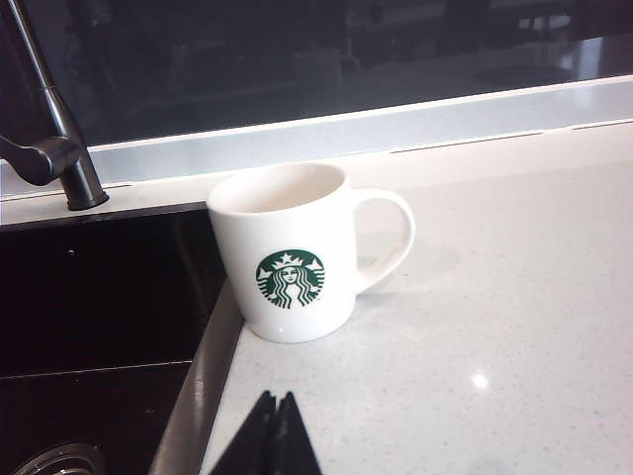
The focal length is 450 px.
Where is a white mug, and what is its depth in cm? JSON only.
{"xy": [282, 218], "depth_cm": 23.5}
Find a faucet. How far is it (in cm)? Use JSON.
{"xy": [60, 157], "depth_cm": 50.8}
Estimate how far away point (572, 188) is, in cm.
41.6
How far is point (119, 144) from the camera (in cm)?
61.1
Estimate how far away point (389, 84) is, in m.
0.575
